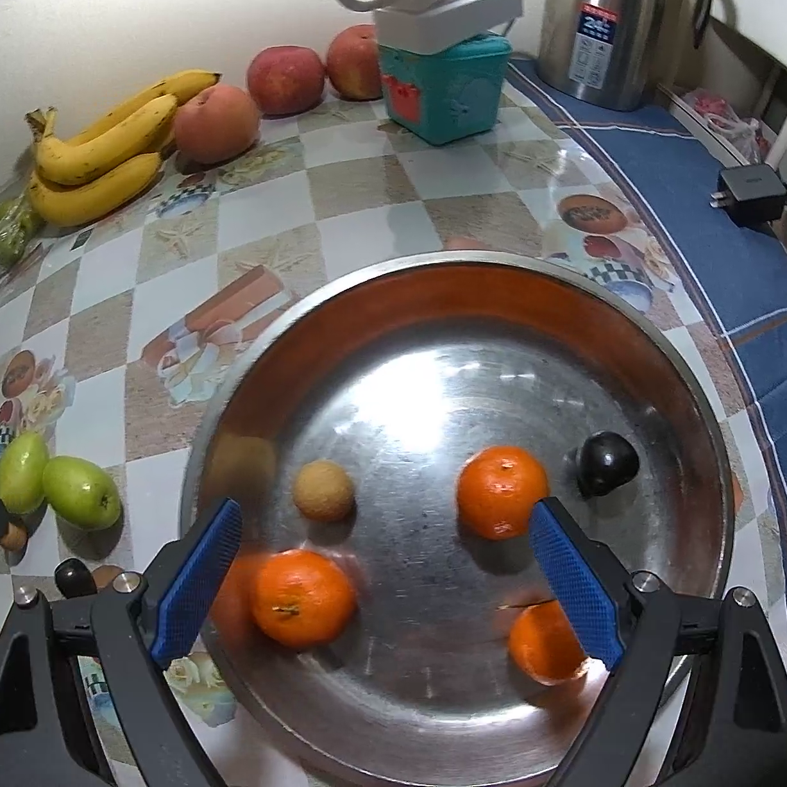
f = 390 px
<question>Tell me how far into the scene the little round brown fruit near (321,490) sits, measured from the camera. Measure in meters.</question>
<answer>0.15 meters</answer>
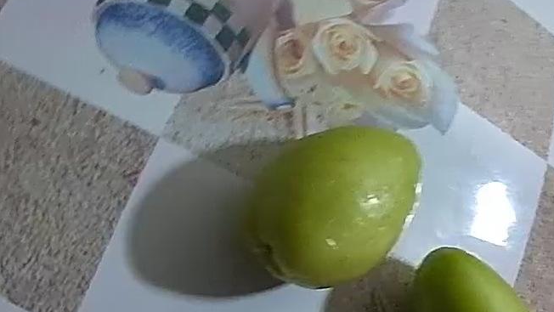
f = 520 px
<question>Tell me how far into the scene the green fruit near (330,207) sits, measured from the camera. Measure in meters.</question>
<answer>0.12 meters</answer>
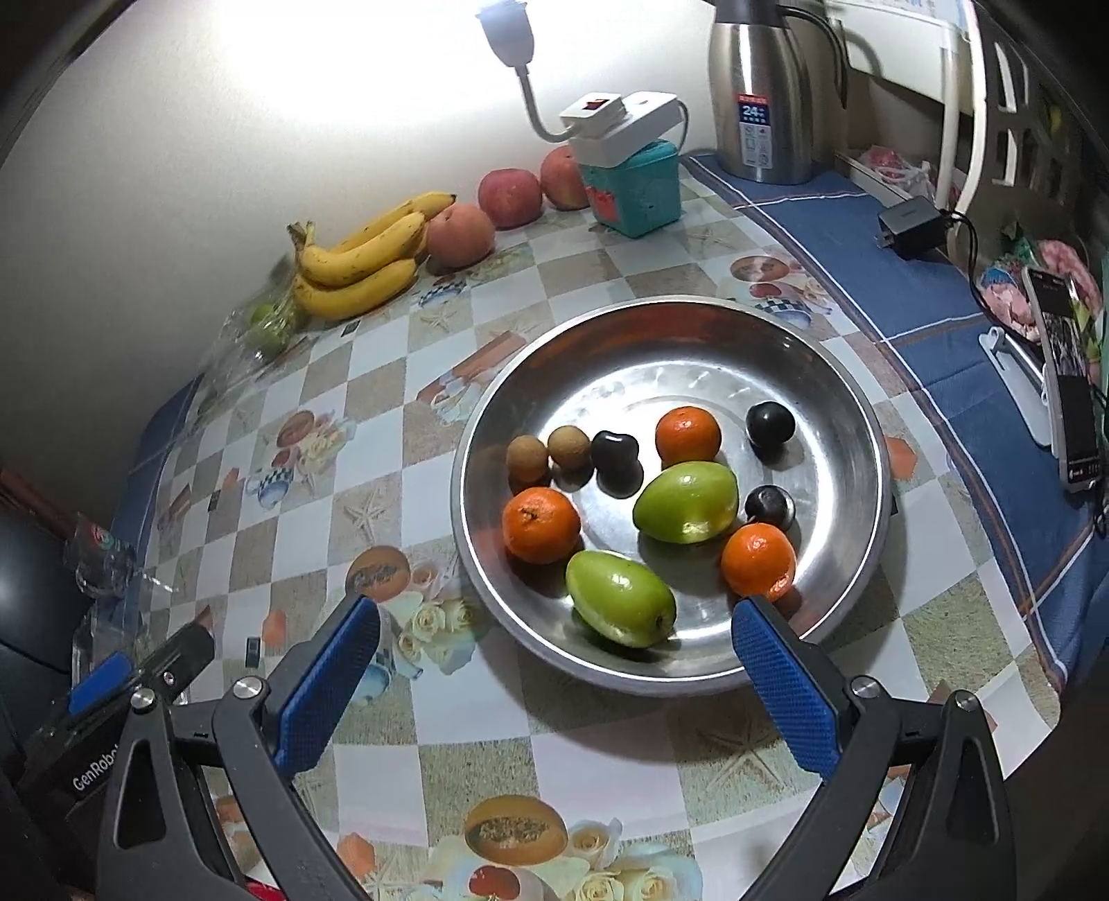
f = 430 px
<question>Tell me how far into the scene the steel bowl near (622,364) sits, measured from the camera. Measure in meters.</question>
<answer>0.28 meters</answer>
